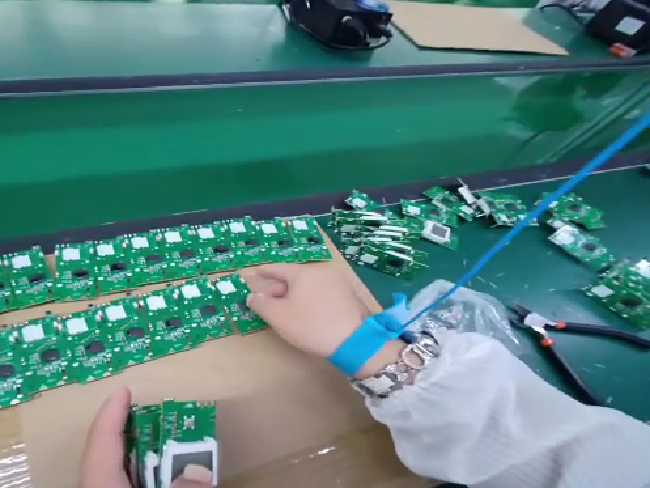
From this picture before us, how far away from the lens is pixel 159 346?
0.286 metres

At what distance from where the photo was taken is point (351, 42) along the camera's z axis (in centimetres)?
78.6

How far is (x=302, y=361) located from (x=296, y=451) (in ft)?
0.265

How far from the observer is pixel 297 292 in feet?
0.931

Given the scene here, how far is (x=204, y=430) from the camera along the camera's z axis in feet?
0.678

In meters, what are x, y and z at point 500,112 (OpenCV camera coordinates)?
(0.598, -0.616, 1.709)

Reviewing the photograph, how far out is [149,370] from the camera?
272mm

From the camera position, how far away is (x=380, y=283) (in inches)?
17.82

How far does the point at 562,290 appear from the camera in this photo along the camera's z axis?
515 mm

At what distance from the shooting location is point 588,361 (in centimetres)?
46.3

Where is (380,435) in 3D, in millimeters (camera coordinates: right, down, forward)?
(37, 182, 300)

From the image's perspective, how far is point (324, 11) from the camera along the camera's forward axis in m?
0.791

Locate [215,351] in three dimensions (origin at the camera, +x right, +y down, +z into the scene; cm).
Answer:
(-8.4, 10.8, 29.8)
